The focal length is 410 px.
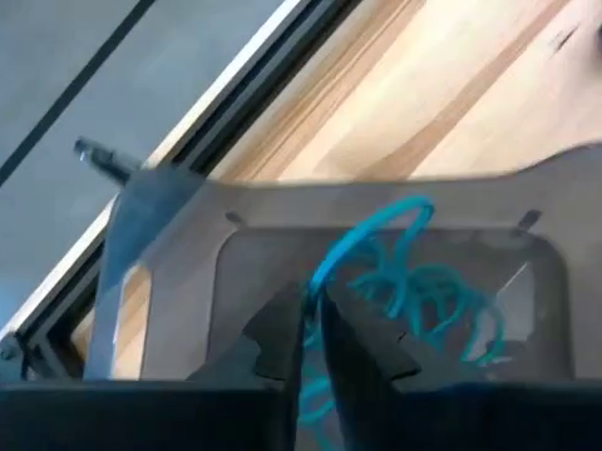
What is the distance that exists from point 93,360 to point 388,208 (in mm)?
153

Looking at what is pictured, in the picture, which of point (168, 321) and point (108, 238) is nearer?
point (108, 238)

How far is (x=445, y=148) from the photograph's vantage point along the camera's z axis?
21.5 centimetres

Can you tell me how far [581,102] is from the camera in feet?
0.662

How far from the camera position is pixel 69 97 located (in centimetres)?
155.5

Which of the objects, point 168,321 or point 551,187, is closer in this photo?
point 551,187

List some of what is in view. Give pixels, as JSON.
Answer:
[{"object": "teal band", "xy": [376, 283]}]

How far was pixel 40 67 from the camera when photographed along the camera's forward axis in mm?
1636

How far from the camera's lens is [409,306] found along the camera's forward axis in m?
0.197

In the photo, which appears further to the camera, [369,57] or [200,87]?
[200,87]

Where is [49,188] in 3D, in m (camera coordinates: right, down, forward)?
(-0.953, -0.140, 1.481)

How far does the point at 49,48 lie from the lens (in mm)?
1645

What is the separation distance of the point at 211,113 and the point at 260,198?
0.196 feet

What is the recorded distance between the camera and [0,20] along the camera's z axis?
1782 millimetres

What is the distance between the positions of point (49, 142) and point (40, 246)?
415 mm

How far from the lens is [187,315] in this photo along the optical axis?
0.761ft

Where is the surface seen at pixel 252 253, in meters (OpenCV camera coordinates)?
(-0.028, 0.016, 0.229)

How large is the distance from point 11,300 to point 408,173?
5.505 ft
